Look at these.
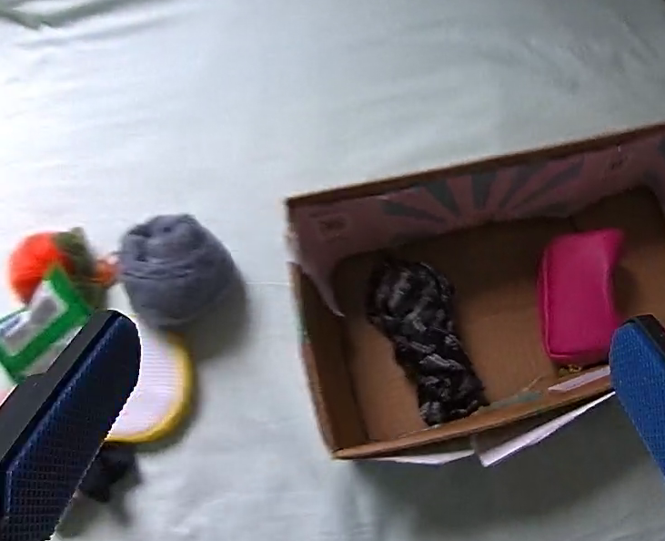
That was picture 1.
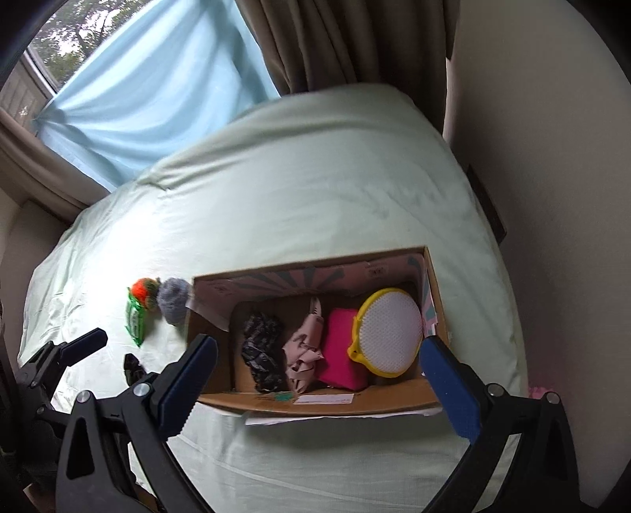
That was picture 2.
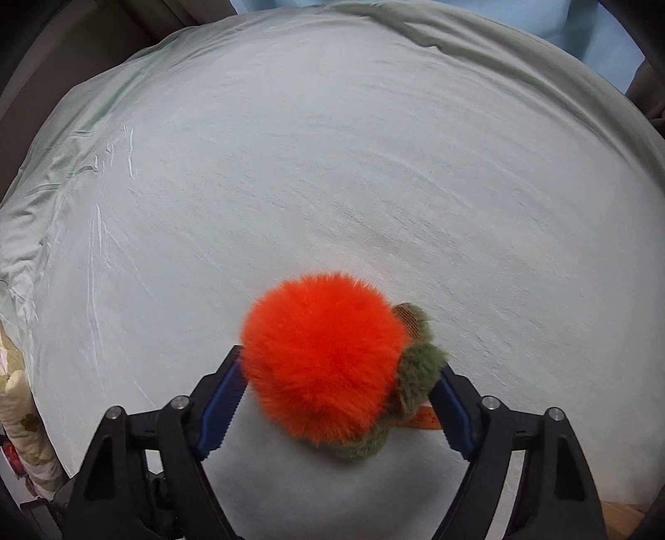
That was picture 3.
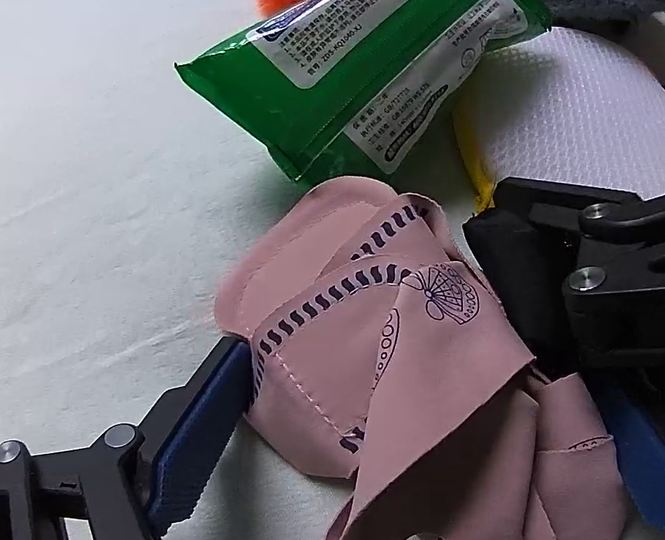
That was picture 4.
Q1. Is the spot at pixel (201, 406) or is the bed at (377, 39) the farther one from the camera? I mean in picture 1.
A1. The bed at (377, 39) is further away.

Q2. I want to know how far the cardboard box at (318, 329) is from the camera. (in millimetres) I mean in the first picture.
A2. Depth: 367 mm.

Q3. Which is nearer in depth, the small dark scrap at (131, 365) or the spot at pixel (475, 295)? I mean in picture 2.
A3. The spot at pixel (475, 295) is closest.

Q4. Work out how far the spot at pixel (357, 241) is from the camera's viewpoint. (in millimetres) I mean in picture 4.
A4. Roughly 106 mm from the viewpoint.

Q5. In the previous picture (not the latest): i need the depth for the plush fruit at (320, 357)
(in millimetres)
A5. It's roughly 79 mm from the lens.

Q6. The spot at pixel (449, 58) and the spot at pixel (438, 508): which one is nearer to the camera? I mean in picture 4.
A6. Pretty sure it's the spot at pixel (438, 508).

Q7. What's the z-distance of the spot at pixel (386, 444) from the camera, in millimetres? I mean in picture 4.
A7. Close to 77 mm.

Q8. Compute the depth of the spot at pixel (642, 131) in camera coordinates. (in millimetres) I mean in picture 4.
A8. 136 mm, roughly.

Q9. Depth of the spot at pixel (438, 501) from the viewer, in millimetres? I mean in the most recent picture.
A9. Around 79 mm.

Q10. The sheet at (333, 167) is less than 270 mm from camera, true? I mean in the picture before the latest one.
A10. yes

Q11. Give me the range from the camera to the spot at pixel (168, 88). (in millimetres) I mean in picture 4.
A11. The spot at pixel (168, 88) sits about 177 mm away.

